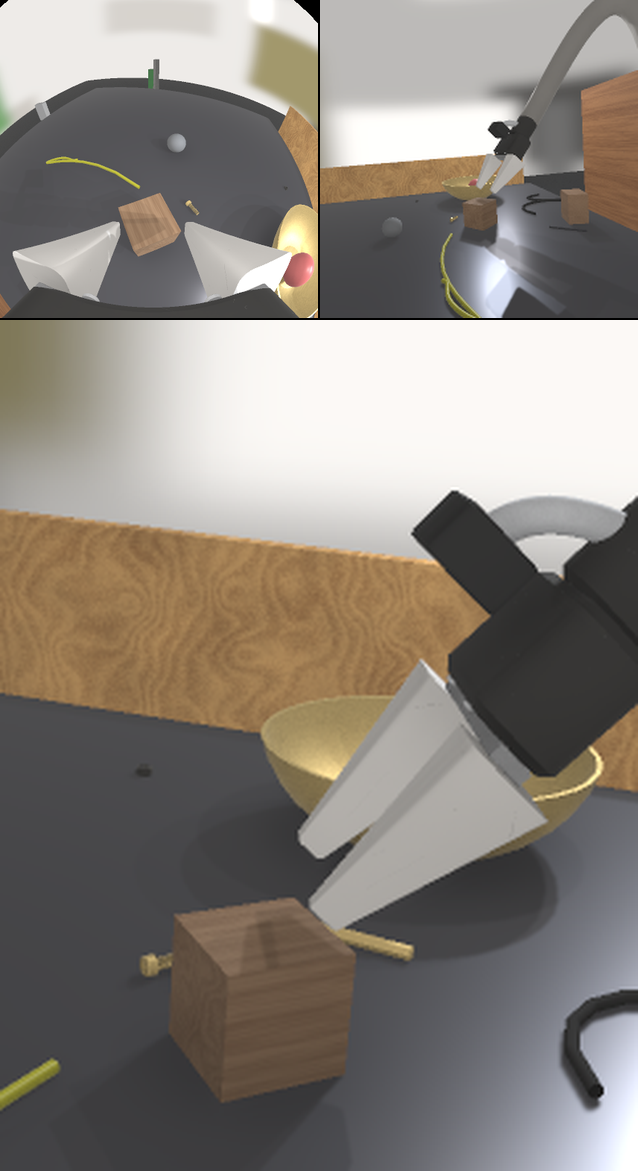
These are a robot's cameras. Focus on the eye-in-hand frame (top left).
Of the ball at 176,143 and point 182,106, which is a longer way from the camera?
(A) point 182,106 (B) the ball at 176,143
A
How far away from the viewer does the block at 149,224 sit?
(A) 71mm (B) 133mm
B
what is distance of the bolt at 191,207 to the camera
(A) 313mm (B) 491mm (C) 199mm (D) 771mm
C
